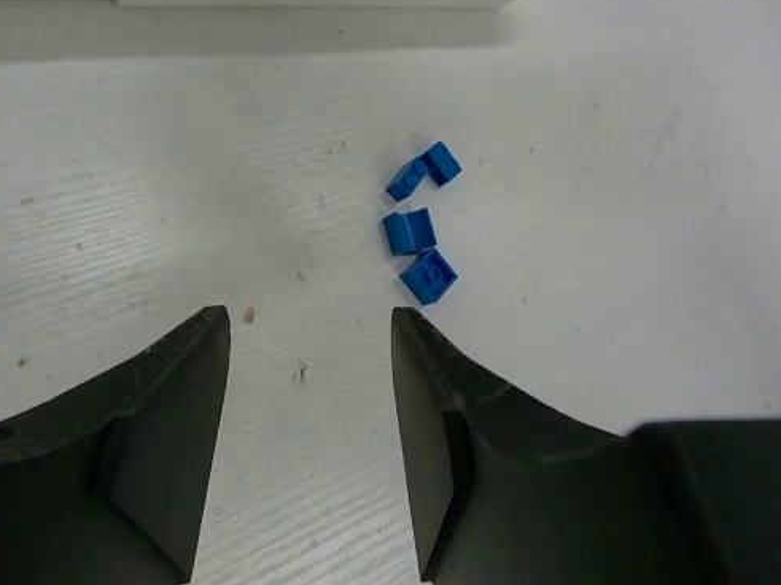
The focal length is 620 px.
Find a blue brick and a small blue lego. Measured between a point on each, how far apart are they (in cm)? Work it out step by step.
Blue brick: pixel (411, 175), depth: about 24.7 cm
Small blue lego: pixel (428, 275), depth: about 23.9 cm
Difference in the image plane: about 4.0 cm
Depth difference = 24.7 - 23.9 = 0.8 cm
Straight-line distance = sqrt(difference in the image plane^2 + depth difference^2) = sqrt(4.0^2 + 0.8^2) = 4.1 cm
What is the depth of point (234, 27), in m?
0.236
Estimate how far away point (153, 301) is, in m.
0.199
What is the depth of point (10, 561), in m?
0.055
